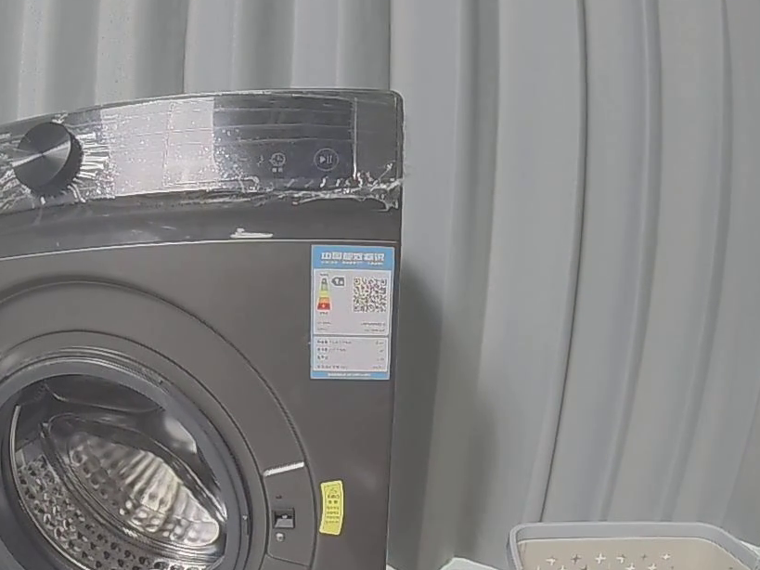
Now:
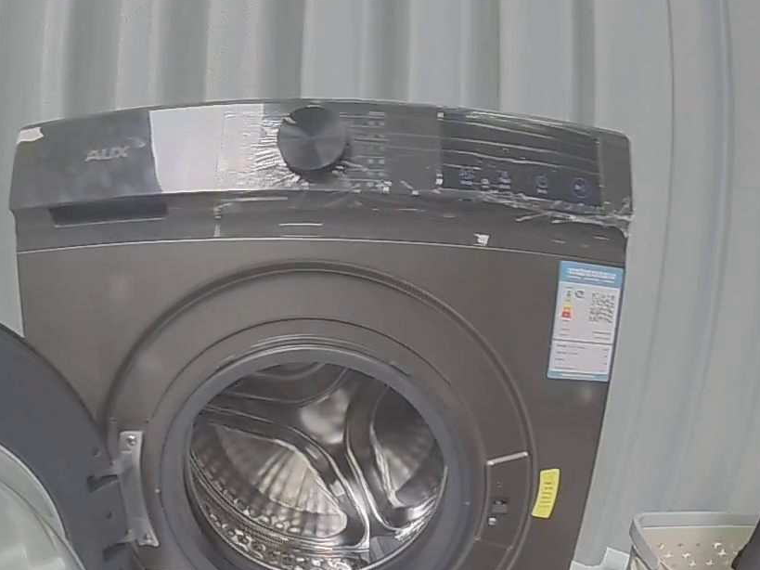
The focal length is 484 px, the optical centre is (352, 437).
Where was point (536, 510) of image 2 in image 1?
[324, 525]
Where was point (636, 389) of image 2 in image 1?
[552, 390]
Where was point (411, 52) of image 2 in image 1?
[293, 42]
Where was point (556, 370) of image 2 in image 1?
[320, 370]
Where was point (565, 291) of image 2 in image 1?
[320, 280]
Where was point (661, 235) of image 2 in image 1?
[573, 222]
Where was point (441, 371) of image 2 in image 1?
[198, 378]
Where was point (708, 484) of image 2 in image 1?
[645, 487]
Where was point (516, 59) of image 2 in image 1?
[407, 42]
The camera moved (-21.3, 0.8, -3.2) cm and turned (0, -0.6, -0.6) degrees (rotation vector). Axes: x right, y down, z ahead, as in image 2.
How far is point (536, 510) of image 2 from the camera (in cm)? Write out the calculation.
Match in image 1: (324, 525)
Lens distortion: too large to triangulate
Estimated depth ≈ 48.6 cm
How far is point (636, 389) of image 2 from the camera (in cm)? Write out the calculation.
Match in image 1: (552, 390)
Lens distortion: too large to triangulate
Estimated depth ≈ 99.7 cm
